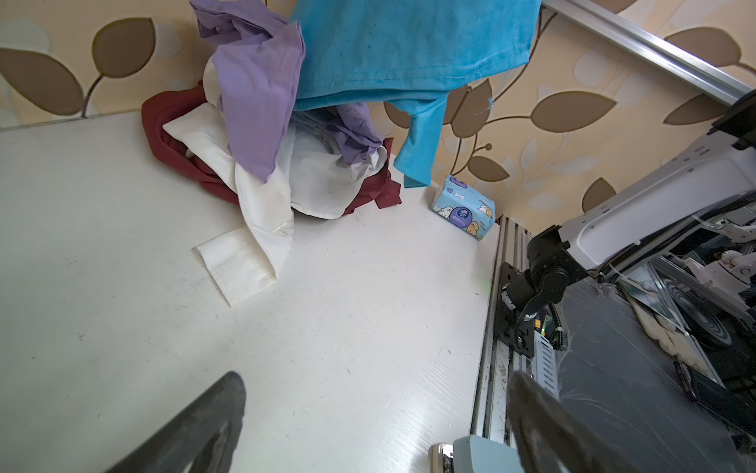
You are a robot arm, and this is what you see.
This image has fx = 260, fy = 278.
Does the lilac garment at column 262, row 94 appear somewhere other than left of the photo's centre?
No.
Hit the lilac garment at column 262, row 94 sideways toward the farthest side edge of the frame. Which way is that, right or left?
Right.
